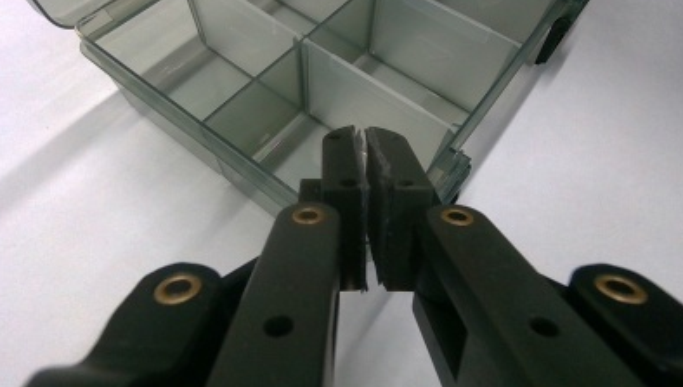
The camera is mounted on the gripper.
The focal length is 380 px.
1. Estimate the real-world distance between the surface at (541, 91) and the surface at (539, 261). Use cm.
8.9
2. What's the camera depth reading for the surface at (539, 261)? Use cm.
14.4
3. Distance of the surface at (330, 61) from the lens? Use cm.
13.2
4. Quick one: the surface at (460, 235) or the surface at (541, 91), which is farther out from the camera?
surface at (541, 91)
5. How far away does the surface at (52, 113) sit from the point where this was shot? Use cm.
16.4
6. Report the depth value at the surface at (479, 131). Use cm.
17.1
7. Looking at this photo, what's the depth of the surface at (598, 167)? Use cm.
16.5
